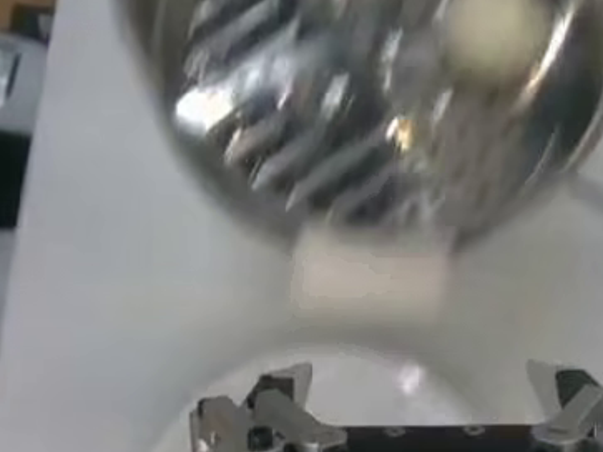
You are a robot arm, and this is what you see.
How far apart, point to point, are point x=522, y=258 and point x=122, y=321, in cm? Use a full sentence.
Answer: The real-world distance between point x=522, y=258 and point x=122, y=321 is approximately 34.5 cm.
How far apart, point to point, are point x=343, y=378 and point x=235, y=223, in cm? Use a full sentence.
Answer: The real-world distance between point x=343, y=378 and point x=235, y=223 is approximately 16.0 cm.
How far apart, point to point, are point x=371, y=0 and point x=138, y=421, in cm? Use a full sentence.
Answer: The real-world distance between point x=371, y=0 and point x=138, y=421 is approximately 36.7 cm.
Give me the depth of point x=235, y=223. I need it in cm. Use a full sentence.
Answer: Looking through the camera, point x=235, y=223 is about 48.3 cm away.
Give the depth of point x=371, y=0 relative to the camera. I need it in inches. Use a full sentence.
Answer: The estimated depth of point x=371, y=0 from the camera is 15.6 in.
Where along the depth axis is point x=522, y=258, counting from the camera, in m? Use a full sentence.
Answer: In camera coordinates, point x=522, y=258 has a depth of 0.466 m.
